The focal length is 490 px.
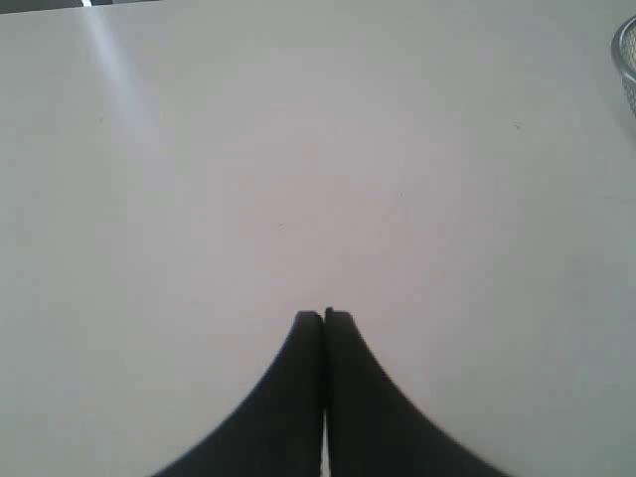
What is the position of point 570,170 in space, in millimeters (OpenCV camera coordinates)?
(174, -32, 338)

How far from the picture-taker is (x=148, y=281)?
0.958 feet

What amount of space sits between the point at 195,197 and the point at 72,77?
0.871 feet

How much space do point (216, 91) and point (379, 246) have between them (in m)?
0.25

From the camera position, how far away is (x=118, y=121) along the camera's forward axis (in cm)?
43.4

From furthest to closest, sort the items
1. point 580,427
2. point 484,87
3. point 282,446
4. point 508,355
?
point 484,87, point 508,355, point 580,427, point 282,446

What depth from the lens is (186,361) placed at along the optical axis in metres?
0.25

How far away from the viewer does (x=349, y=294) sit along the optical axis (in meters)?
0.27

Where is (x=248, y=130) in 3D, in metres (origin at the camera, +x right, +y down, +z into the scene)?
(-0.056, -0.072, 0.408)

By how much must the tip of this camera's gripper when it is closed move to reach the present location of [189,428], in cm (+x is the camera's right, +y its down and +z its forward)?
(-6.0, 6.5, 10.6)

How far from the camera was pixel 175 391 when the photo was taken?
0.24m

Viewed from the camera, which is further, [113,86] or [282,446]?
[113,86]

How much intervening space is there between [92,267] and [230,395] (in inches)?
5.11

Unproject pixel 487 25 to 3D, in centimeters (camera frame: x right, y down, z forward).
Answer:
(17.7, -19.8, 51.1)

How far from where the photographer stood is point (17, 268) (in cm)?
30.9

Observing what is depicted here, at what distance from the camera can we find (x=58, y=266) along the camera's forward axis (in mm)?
307

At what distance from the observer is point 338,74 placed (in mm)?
469

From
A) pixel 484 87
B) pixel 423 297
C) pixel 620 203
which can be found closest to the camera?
pixel 423 297

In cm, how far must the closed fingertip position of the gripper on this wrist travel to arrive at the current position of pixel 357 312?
14.7

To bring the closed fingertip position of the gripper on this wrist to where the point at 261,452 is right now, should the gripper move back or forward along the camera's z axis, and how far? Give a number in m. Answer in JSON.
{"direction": "back", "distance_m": 0.055}

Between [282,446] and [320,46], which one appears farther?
[320,46]

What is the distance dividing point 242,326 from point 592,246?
0.20 meters

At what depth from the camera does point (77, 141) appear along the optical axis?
0.41 m

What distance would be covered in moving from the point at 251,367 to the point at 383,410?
18.1 centimetres

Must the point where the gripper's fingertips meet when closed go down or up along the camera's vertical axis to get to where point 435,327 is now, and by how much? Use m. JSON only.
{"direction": "down", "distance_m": 0.026}

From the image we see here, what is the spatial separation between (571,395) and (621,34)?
251 mm

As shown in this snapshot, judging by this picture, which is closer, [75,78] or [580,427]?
[580,427]
